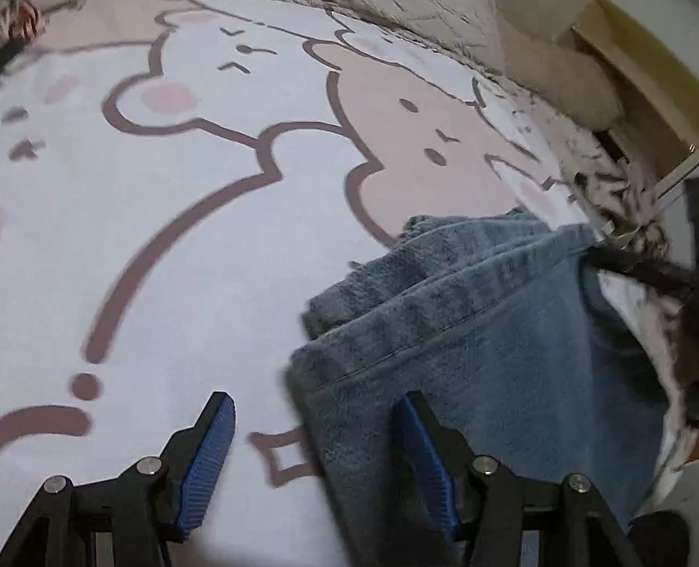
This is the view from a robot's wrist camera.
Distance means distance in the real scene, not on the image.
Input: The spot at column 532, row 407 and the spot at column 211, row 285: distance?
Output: 16.2 centimetres
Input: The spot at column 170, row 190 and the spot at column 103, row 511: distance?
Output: 15.6 centimetres
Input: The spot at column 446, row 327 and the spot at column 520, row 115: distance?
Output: 64.2 centimetres
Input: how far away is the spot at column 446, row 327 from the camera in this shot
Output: 13.2 centimetres
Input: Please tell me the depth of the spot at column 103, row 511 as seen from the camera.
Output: 5.0 centimetres
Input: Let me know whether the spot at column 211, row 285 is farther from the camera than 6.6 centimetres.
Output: yes
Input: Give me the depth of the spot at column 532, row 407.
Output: 13.9 centimetres
